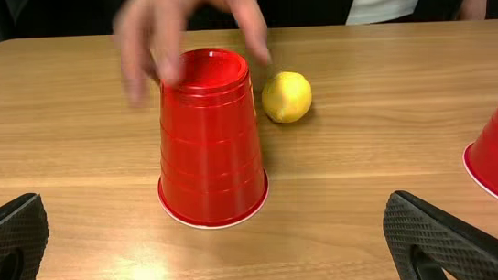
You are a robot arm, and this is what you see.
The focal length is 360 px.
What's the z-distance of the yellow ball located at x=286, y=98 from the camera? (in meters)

Estimated at 0.355 meters.

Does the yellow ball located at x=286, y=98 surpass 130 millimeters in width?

no

